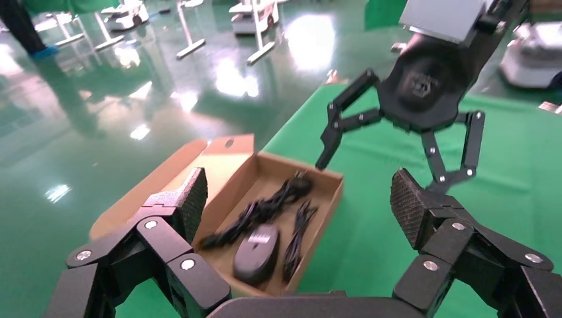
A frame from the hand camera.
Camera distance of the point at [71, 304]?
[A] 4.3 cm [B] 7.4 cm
[B]
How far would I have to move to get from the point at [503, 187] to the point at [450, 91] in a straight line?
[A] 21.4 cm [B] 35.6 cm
[B]
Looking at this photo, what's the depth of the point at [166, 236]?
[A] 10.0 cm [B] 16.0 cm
[A]
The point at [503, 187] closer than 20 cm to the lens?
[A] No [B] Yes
[A]
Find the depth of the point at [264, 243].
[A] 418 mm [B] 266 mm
[A]
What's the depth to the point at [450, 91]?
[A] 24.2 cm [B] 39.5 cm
[A]
